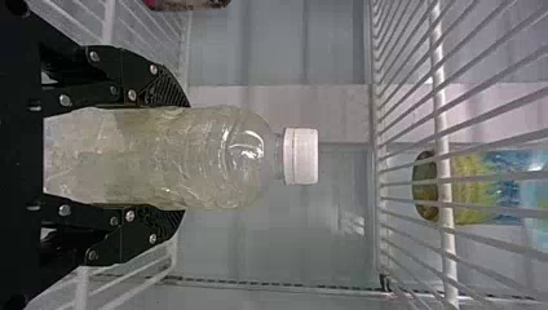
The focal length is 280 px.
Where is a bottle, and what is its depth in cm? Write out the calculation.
Pixel: (219, 159)
Edges: (180, 107), (180, 208)
Size in the image = 208 - 107 = 101 px
True size ≈ 5.4 cm
Distance from the camera = focal length × true size / size in the image = 280 × 5.4 / 101 = 15.0 cm
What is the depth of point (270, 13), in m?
0.440
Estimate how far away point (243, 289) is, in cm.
34.3
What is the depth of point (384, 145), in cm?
35.8
